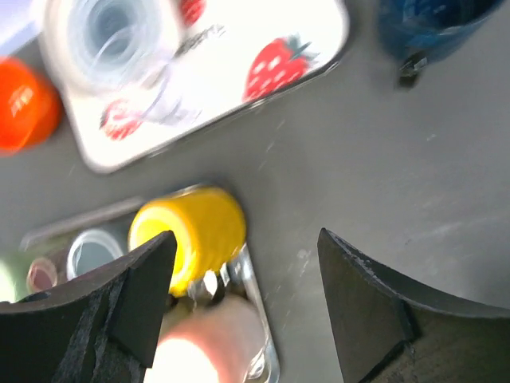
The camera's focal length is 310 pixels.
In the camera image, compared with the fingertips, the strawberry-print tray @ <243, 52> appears higher.
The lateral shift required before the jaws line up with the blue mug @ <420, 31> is 12.2 cm right.
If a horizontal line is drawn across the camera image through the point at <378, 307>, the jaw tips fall above it.
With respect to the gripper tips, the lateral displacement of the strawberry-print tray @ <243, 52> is 0.8 cm left.
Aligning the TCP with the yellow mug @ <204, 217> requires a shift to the left.
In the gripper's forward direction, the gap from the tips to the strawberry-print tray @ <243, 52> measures 25.9 cm.
